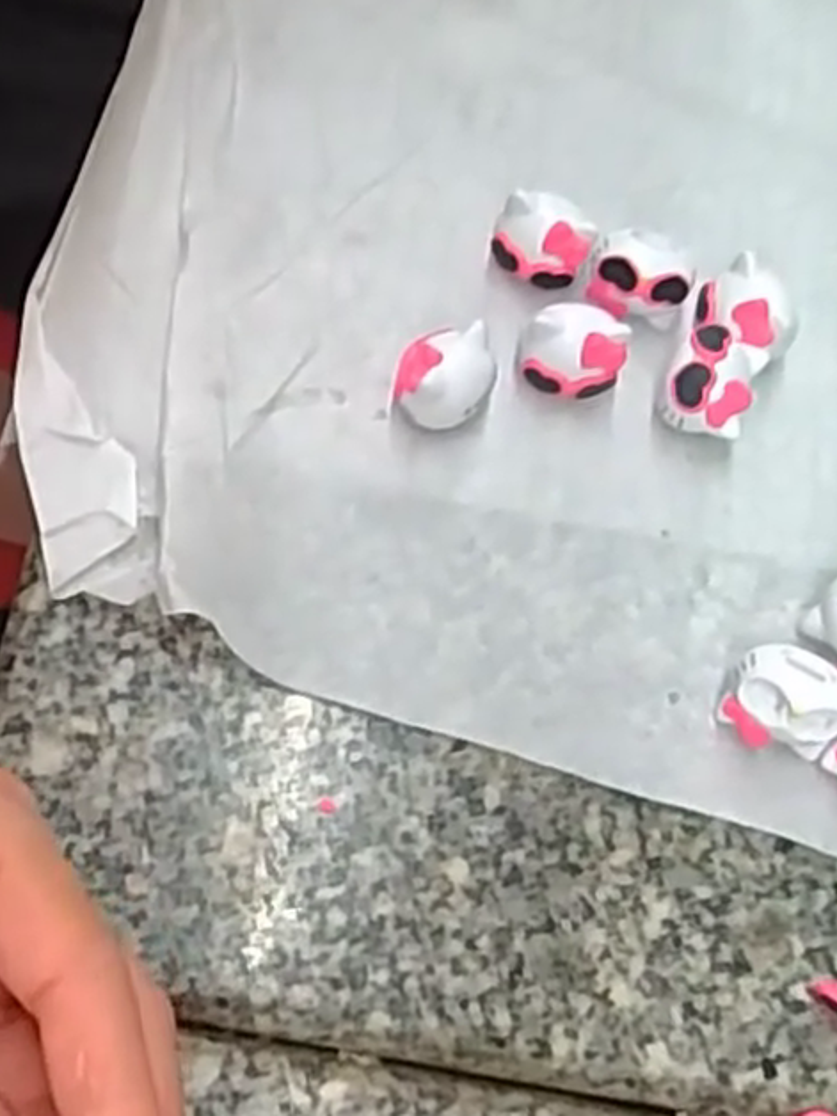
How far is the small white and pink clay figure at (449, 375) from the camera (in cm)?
30.9
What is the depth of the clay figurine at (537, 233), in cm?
32.7
